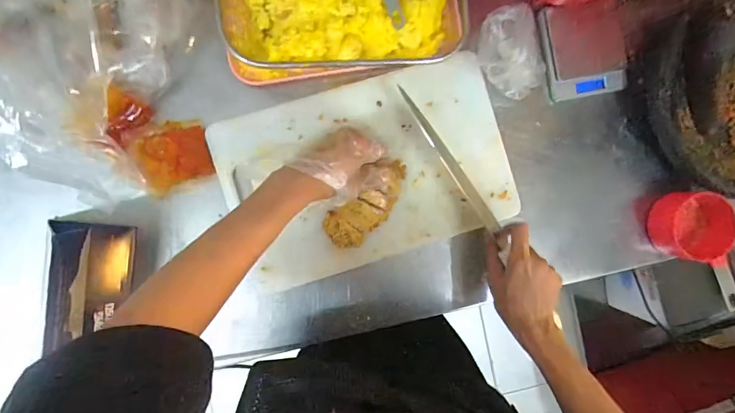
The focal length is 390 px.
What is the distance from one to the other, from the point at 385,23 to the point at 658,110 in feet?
1.219

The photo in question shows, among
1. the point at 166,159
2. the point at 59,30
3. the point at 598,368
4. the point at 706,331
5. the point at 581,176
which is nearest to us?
the point at 59,30

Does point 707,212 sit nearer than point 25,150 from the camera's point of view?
No

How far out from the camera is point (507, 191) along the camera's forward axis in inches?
20.67

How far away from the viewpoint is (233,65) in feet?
1.608

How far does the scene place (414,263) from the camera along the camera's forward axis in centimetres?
51.8

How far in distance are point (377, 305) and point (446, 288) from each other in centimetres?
9.6

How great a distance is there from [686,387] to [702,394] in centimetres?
4.0

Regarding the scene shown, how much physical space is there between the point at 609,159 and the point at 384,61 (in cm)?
34.9

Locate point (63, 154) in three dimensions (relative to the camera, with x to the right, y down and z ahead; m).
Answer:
(-0.330, -0.057, 0.419)

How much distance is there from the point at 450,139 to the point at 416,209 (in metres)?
0.109

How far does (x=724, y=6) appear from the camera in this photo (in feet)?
1.504

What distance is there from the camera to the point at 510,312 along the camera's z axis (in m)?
0.442

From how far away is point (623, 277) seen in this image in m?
1.228

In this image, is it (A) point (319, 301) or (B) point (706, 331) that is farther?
(B) point (706, 331)

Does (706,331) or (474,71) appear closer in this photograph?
(474,71)

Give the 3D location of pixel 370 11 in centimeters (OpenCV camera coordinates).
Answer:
(0.3, -23.2, 45.8)

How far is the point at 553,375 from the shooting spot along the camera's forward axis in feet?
1.313

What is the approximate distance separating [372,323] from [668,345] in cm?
114.3

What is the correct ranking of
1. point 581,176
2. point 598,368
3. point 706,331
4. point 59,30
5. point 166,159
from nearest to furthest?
point 59,30
point 166,159
point 581,176
point 706,331
point 598,368

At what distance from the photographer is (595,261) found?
0.554 metres

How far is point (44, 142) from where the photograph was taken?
1.329 ft

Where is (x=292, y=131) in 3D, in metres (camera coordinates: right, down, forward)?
(-0.098, -0.098, 0.504)
